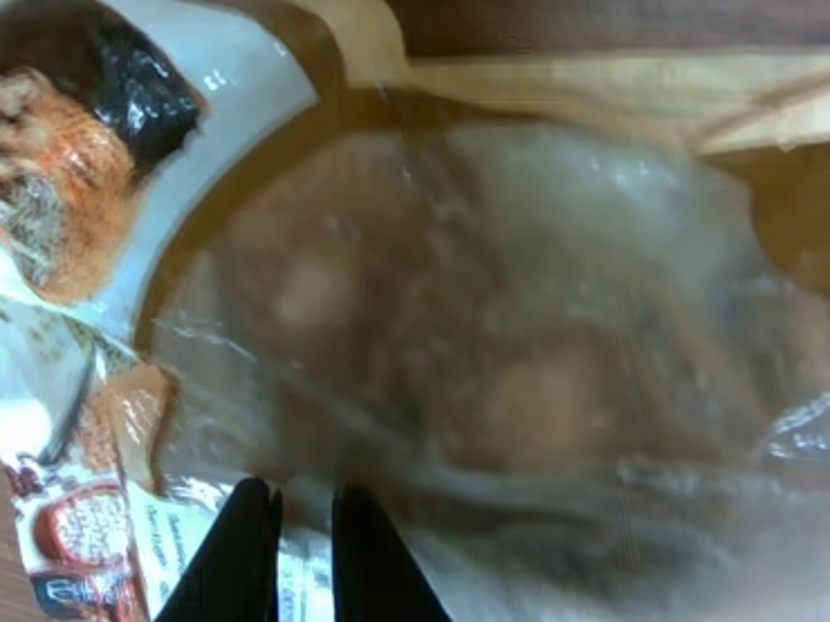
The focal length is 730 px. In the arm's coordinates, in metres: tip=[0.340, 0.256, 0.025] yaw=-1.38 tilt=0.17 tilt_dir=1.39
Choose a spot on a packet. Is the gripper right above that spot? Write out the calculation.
Packet: at (487, 308)
Where the gripper would land: (338, 452)
Gap right in the picture ≈ 0.020 m
Gap up in the picture ≈ 0.022 m
Picture right, in the arm's axes = (cos(yaw), sin(yaw)) = (cos(-1.38), sin(-1.38)) = (0.190, -0.982)
Picture up, in the arm's axes = (-sin(yaw), cos(yaw)) = (0.982, 0.190)
Move = gap right * picture right + gap up * picture up = 0.020 * (0.190, -0.982) + 0.022 * (0.982, 0.190) = (0.025, -0.015) m
Goal = tip + move = (0.340, 0.256) + (0.025, -0.015) = (0.365, 0.241) m
Length of the move = sqrt(0.025^2 + (-0.015)^2) = 0.029 m
Lined up (within 0.02 m)? 0.029 >= 0.02, so no
